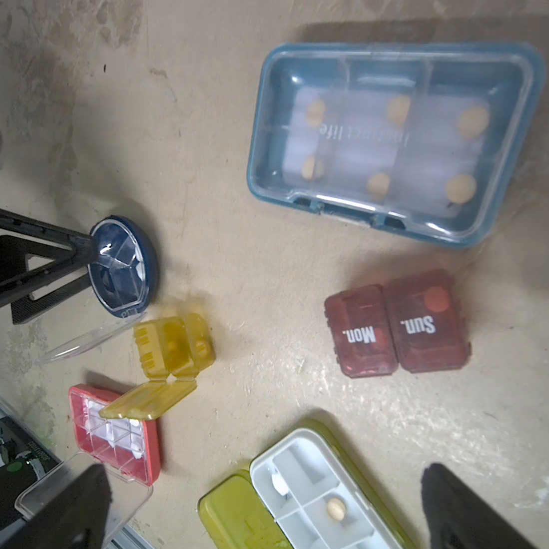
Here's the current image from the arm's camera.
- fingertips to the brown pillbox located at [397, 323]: 4 in
